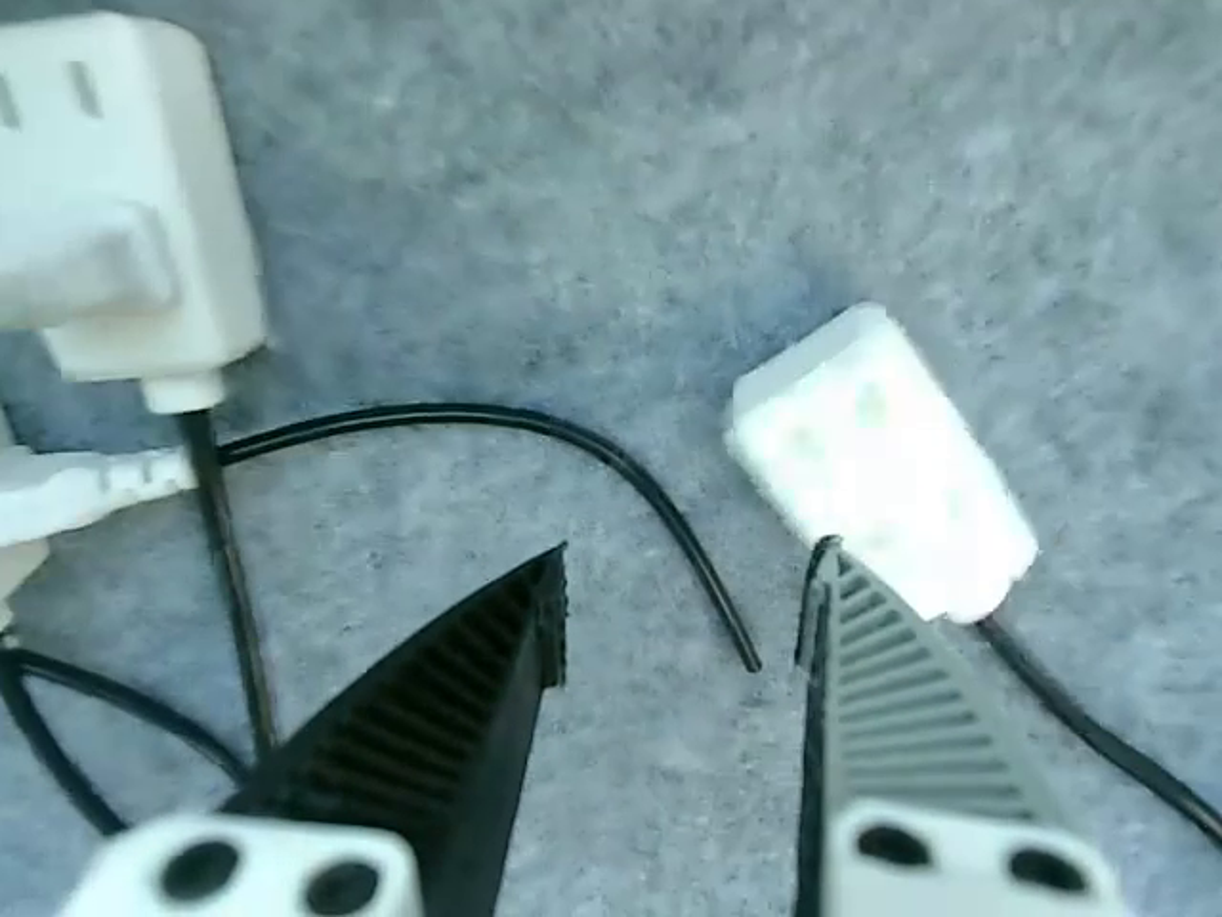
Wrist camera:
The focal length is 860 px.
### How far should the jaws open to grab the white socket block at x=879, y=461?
approx. 0.031 m

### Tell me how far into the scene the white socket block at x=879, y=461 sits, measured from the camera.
approx. 0.134 m

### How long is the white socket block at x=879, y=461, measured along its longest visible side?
approx. 0.056 m

